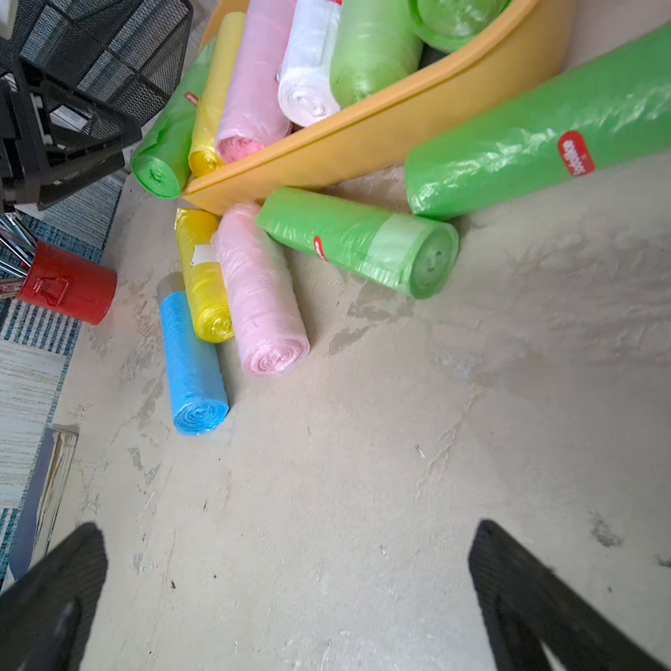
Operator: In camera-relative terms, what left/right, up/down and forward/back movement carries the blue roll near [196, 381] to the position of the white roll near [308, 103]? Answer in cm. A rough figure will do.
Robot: right by 9 centimeters / up by 18 centimeters / back by 6 centimeters
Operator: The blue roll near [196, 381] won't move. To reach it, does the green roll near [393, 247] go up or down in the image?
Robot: down
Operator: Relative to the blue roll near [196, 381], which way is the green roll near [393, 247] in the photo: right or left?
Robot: right
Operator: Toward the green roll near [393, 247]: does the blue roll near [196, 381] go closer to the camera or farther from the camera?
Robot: closer
